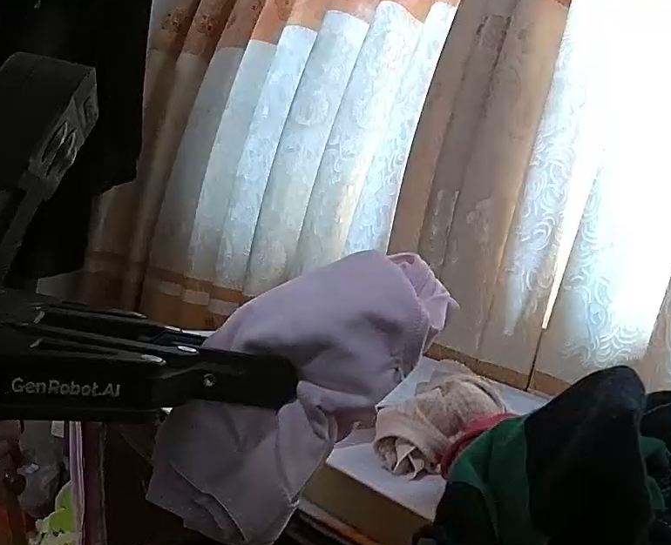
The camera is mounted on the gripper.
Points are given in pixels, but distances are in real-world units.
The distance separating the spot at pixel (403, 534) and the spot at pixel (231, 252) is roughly 105.9 cm.
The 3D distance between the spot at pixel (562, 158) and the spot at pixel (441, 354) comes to 37.8 cm.
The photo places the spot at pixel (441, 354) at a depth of 87.8 cm.
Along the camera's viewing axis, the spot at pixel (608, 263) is 67.5 cm out.
